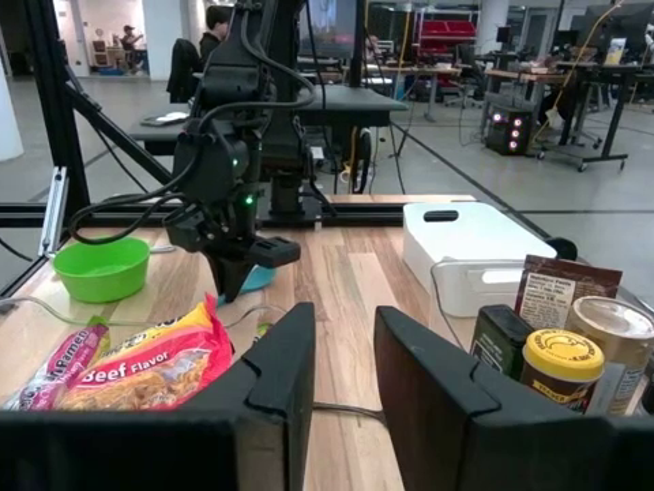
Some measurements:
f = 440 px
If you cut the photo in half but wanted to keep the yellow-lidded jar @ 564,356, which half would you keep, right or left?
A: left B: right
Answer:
B: right
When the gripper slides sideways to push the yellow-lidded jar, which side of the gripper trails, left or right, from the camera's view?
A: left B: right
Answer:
A: left
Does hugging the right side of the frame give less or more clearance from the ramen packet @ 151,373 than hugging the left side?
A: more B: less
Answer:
A: more
